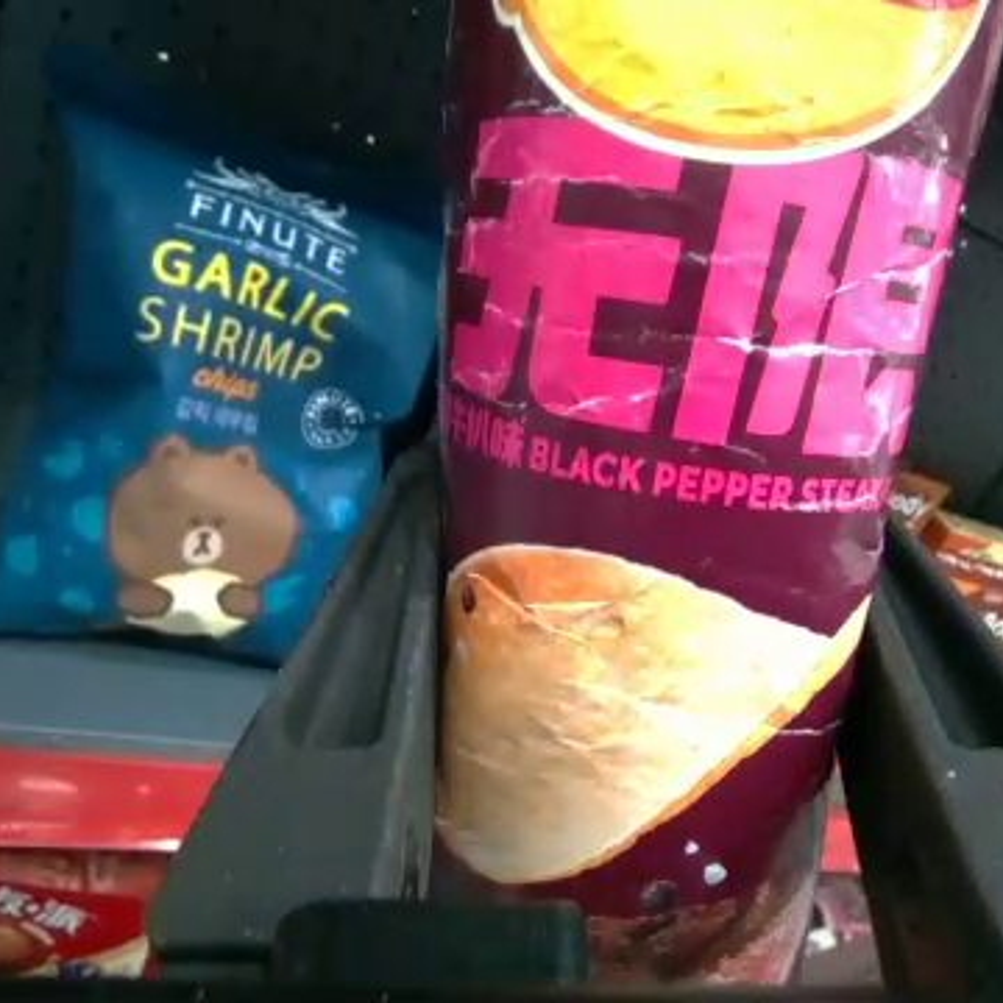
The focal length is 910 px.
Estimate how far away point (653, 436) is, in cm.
8.1
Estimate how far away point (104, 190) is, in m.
0.367
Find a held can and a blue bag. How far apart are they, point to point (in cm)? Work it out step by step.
Held can: pixel (695, 307), depth ≈ 7.8 cm
Blue bag: pixel (193, 391), depth ≈ 38.1 cm
Offset across the image ≈ 16.2 cm
Depth offset = 38.1 - 7.8 = 30.3 cm
Distance = √(offset across the image² + depth offset²) = √(16.2² + 30.3²) = 34.4 cm
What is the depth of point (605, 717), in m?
0.089
